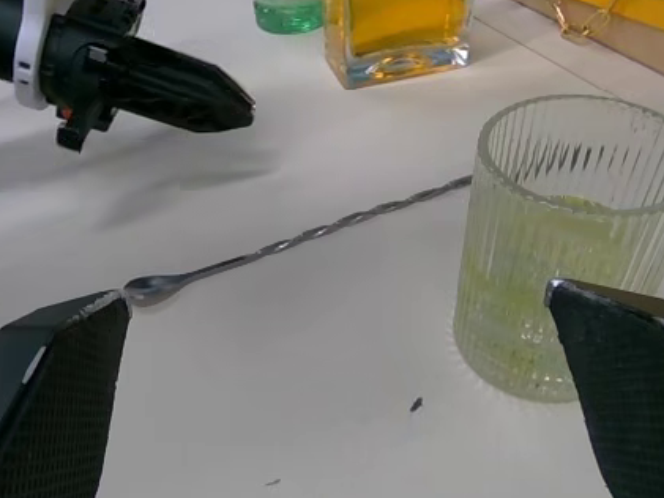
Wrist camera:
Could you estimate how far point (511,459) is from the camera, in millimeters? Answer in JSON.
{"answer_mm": 224}
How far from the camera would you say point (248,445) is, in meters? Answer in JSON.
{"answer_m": 0.229}
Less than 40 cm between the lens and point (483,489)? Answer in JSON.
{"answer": true}
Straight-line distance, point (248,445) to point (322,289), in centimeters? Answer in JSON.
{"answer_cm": 8.4}
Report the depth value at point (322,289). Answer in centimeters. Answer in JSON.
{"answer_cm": 28.6}
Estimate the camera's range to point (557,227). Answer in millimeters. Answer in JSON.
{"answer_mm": 184}
